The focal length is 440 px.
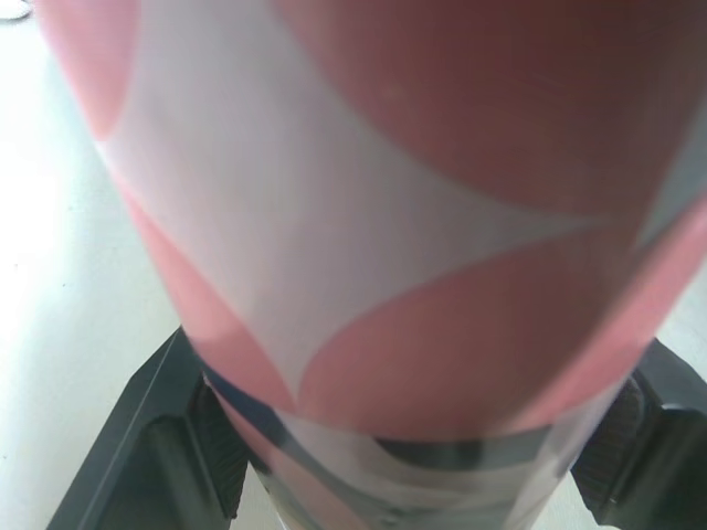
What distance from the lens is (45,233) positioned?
0.473 ft

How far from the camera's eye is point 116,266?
13.5 centimetres

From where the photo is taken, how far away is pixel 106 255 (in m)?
0.137

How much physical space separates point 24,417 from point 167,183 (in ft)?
0.355

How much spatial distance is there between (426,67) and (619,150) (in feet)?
0.075

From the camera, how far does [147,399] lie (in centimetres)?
6.1

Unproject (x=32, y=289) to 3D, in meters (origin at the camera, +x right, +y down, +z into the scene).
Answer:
(-0.102, 0.008, 0.135)

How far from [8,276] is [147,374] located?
11.0 centimetres

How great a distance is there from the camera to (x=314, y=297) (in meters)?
0.050

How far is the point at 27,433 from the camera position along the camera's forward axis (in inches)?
4.53

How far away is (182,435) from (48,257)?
113 millimetres

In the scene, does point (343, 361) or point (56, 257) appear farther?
point (56, 257)

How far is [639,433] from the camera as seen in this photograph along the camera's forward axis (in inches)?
2.37

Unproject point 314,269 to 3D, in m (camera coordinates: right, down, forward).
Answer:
(-0.005, 0.001, 0.049)

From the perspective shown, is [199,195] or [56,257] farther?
[56,257]

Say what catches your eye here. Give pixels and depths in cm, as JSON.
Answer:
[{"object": "tube", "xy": [387, 221], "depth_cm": 4.5}]

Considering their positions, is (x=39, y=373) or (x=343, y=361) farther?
(x=39, y=373)

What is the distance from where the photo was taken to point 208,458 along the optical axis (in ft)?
0.209
